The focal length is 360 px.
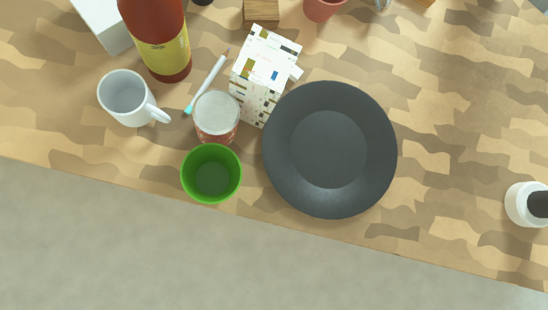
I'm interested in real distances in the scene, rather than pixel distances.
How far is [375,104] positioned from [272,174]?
0.749 ft

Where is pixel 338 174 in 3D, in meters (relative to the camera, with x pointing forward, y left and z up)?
(0.628, -0.113, -0.035)

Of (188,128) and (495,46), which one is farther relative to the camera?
(495,46)

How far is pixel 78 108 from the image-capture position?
58.0cm

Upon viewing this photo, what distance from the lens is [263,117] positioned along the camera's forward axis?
549 millimetres

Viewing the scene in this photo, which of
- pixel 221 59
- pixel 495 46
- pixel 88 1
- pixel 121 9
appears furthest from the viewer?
pixel 495 46

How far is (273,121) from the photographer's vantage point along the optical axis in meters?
0.612

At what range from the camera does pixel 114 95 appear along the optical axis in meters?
0.580

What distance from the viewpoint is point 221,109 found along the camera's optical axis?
1.615ft

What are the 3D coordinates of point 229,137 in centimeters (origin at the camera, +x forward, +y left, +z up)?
(53.7, 6.8, 2.7)

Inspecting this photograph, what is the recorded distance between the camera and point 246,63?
0.432m

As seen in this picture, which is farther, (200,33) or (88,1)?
(200,33)

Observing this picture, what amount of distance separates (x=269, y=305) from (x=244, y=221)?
28.8 cm

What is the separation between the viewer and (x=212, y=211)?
47.47 inches

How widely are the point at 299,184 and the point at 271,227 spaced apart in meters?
0.652

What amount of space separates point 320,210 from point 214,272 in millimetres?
702

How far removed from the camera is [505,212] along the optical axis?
67.1cm

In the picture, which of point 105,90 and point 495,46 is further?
point 495,46

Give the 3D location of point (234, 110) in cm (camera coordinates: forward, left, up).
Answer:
(49.5, 5.4, 6.2)

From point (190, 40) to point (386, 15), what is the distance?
378 millimetres

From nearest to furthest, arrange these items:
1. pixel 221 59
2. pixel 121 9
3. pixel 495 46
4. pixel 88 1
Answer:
pixel 121 9
pixel 88 1
pixel 221 59
pixel 495 46

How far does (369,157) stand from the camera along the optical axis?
64.0cm

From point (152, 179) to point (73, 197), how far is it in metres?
0.724
